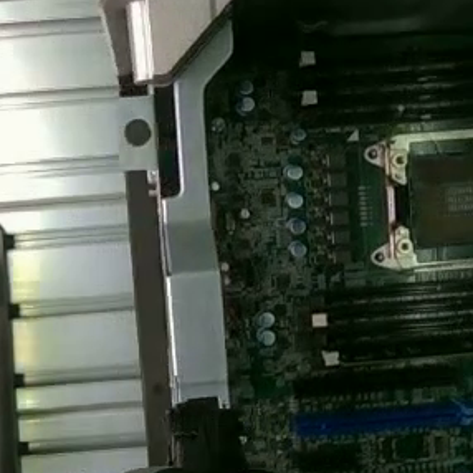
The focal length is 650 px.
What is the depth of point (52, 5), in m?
0.365
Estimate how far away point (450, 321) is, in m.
0.356
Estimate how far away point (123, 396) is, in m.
0.373
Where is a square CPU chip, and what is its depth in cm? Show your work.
Position in the image: (460, 192)
Edges: (459, 152), (464, 244)
Size in pixels = √((464 − 459)² + (244 − 152)²) = 92 px
Real size ≈ 5.1 cm
Distance from the camera = focal length × real size / size in pixels = 650 × 5.1 / 92 = 36.0 cm
